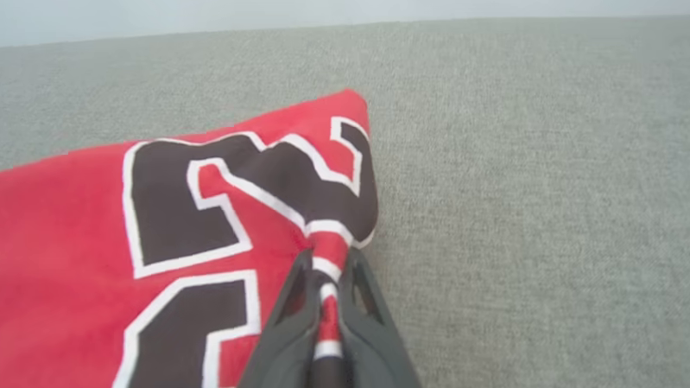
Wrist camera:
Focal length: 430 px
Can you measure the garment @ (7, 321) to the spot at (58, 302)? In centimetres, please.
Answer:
Approximately 1.9 cm.
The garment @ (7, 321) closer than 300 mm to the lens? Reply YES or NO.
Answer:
YES.
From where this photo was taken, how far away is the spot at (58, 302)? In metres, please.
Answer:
Approximately 0.142 m.
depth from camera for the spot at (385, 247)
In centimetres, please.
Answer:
Approximately 15.7 cm.
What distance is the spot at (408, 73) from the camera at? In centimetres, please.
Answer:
Approximately 25.2 cm.
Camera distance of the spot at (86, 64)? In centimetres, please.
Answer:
Approximately 33.0 cm.
